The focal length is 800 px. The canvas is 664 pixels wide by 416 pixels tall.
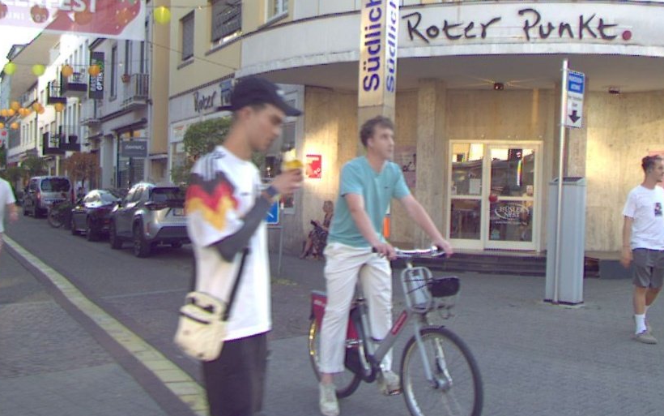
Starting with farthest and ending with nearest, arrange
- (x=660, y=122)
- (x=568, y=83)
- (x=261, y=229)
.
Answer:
(x=660, y=122)
(x=568, y=83)
(x=261, y=229)

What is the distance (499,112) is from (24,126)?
205 feet

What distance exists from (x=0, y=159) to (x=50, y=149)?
44.2 m

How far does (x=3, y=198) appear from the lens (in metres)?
9.10

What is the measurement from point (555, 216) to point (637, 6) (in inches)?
157

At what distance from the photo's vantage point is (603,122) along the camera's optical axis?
617 inches

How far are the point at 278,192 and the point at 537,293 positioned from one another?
30.8 feet

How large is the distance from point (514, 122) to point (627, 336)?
29.0 ft

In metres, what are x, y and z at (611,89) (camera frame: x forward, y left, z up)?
(17.11, -5.65, 2.32)

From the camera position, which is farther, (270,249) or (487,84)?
(487,84)

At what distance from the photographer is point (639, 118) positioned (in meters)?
17.1

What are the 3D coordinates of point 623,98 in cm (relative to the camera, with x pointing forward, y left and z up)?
(1720, -591, 216)

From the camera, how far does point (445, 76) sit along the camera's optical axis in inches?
627

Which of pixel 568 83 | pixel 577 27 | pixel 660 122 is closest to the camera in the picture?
pixel 568 83

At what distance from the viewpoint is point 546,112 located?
16.8m

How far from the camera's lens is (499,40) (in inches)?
513

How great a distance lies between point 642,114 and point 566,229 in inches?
269

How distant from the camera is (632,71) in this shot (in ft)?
50.1

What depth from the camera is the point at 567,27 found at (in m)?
13.1

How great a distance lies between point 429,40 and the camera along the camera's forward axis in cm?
1331

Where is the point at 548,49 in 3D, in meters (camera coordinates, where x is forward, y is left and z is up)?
(13.51, -3.48, 2.47)

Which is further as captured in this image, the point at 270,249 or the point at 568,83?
the point at 568,83

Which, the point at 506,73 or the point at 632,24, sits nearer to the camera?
the point at 632,24
